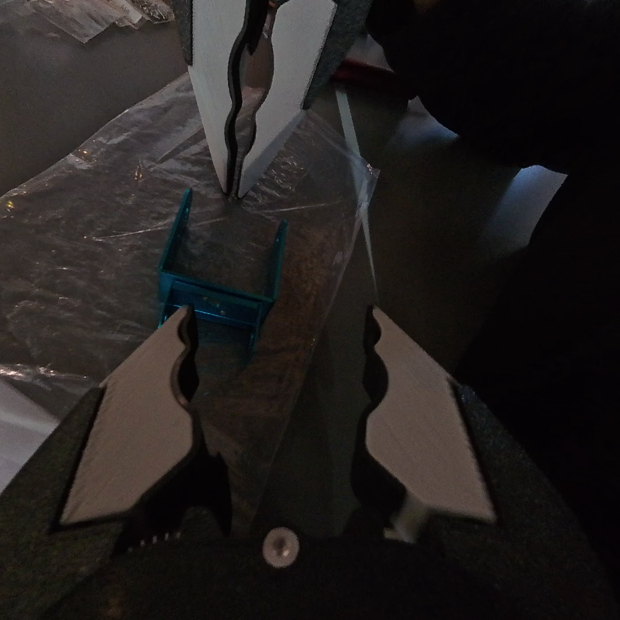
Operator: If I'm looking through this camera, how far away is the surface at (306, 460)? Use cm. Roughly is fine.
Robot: 15 cm.
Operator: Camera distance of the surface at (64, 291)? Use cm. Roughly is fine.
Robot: 14 cm.
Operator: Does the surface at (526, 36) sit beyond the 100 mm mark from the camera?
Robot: Yep.
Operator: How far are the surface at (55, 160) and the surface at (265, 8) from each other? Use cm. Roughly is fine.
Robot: 14 cm.
